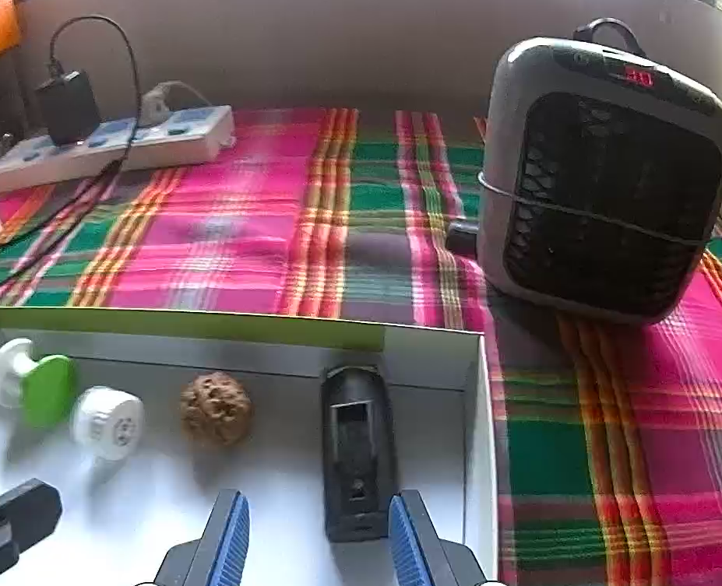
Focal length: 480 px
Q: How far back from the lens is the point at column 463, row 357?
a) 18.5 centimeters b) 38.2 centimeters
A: a
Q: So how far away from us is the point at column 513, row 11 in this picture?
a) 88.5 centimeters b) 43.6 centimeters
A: b
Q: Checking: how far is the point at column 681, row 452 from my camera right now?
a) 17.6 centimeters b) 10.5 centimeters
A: a
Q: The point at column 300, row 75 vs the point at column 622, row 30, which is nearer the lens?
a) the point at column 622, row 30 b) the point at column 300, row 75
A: a
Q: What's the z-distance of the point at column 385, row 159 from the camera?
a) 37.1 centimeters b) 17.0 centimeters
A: a
